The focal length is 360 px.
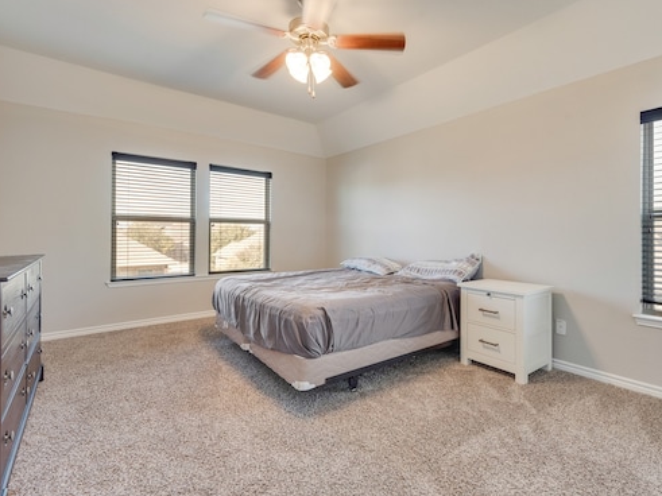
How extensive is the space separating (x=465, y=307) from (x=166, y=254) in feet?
11.8

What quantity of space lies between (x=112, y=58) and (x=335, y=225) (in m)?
3.30

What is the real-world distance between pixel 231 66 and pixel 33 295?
2.44 metres

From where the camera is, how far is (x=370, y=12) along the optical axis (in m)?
2.50

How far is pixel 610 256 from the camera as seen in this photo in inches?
96.6

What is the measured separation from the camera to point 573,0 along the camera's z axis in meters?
2.19

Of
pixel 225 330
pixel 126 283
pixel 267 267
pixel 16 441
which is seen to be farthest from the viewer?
pixel 267 267

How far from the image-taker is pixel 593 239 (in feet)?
8.34

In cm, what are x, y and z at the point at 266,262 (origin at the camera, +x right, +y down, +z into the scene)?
(-91, 19, 538)

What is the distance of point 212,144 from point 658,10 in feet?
14.9

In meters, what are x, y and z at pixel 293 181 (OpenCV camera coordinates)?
(-0.54, -1.03, 5.49)

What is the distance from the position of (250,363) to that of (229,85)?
286cm

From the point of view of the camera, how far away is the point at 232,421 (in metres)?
2.25

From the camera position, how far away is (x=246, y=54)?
3210 millimetres

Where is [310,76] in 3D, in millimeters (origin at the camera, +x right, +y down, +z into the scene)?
(-142, -1329, 2732)

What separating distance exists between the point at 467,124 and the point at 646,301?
7.24ft

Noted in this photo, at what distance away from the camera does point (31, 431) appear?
2230mm

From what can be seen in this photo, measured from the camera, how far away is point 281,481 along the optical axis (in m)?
1.70

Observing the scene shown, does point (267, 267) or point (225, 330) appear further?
point (267, 267)

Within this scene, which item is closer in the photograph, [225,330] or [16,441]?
[16,441]

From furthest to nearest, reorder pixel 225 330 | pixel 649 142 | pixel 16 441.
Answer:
1. pixel 225 330
2. pixel 649 142
3. pixel 16 441

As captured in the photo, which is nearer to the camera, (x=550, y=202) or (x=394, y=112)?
(x=550, y=202)

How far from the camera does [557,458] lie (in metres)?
1.70
